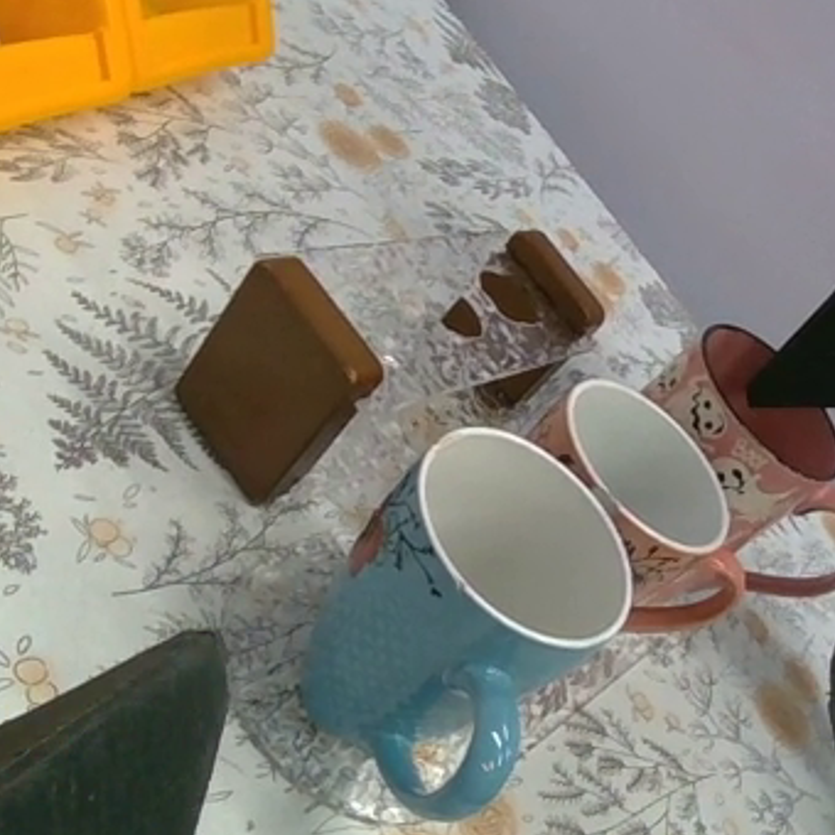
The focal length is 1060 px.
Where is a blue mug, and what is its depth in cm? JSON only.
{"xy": [477, 605], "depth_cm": 29.7}
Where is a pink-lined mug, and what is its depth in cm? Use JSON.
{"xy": [774, 485], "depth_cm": 45.2}
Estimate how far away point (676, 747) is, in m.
0.492
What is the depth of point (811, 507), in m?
0.483
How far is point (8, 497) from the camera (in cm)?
34.7
